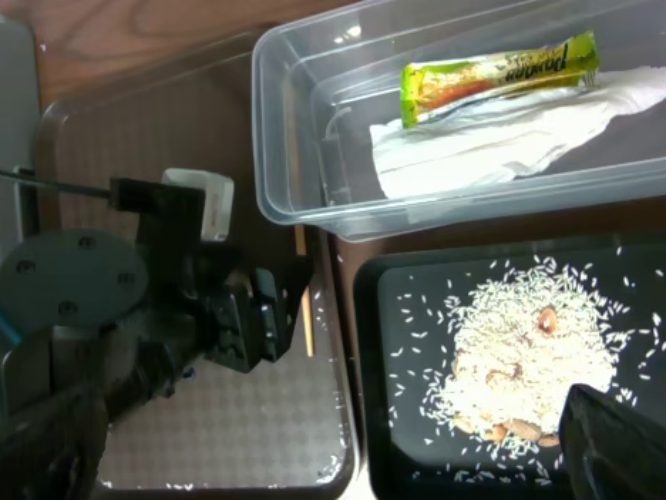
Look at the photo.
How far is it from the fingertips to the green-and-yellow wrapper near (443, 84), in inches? 11.6 inches
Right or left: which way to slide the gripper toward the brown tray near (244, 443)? Left
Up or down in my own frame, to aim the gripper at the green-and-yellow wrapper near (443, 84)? Up
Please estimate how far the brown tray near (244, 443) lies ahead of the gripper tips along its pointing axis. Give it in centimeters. 22.4 centimeters
